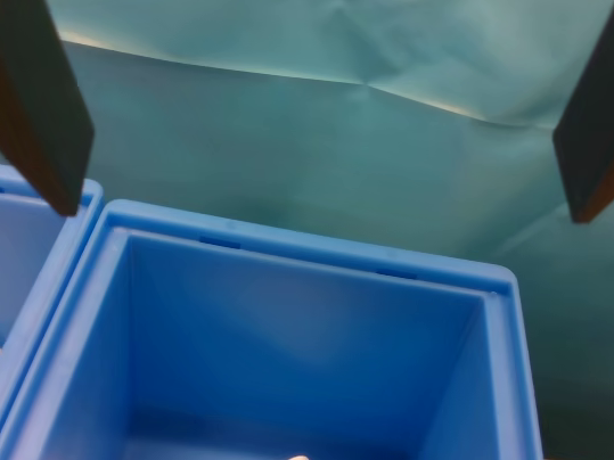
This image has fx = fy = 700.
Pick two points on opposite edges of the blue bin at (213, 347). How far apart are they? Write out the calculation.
Actual size ≈ 15.7 cm
Edges: (41, 343), (524, 343)
Apparent size = 524 - 41 = 483 px
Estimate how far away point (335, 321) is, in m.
0.28
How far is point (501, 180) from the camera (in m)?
0.42
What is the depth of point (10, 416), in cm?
19.9
